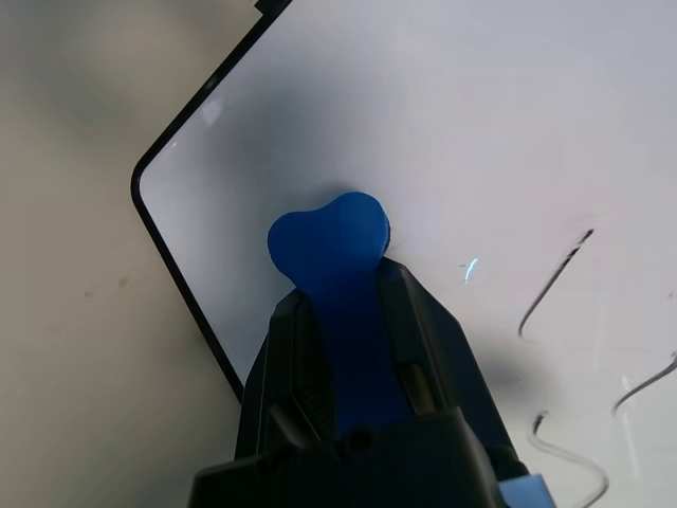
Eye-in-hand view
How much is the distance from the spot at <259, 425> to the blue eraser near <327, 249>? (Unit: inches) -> Roughly 2.1 in.
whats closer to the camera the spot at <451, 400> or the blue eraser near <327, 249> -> The spot at <451, 400> is the nearer one.
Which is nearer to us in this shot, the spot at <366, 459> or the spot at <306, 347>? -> The spot at <366, 459> is nearer the lens.
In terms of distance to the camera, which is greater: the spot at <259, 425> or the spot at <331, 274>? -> That's the spot at <331, 274>.
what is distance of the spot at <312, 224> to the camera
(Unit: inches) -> Its depth is about 4.8 in.
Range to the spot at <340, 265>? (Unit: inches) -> Maybe 4.8 in.
